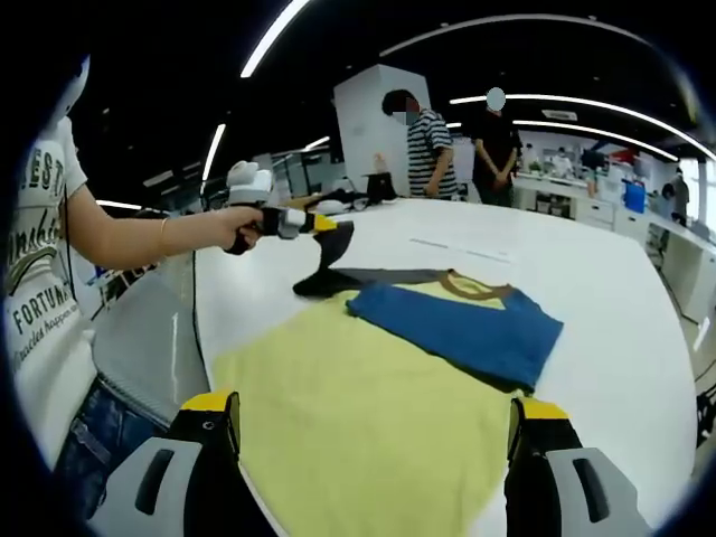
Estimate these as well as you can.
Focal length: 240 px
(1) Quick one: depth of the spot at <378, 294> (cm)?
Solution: 39.2cm
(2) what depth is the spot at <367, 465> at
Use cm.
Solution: 16.2cm
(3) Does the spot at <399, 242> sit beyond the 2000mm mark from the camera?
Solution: No
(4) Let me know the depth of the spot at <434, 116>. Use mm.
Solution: 1233mm
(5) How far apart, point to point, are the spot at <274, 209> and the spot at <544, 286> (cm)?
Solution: 47.0cm
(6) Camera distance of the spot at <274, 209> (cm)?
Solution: 31.2cm
